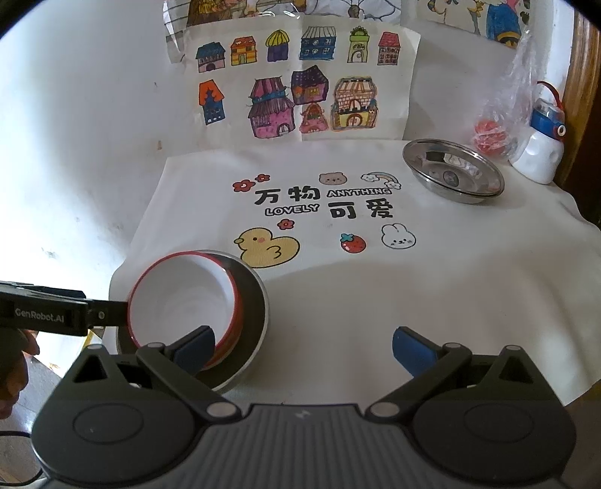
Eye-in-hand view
<question>What is the distance between the camera and point (487, 219)?</question>
<answer>approx. 32 centimeters</answer>
<question>How far into the scene is point (386, 128), counting from the camera?</question>
<answer>approx. 45 centimeters</answer>
<question>Do you think point (235, 331) or point (452, 178) is closer to the camera?</question>
<answer>point (235, 331)</answer>
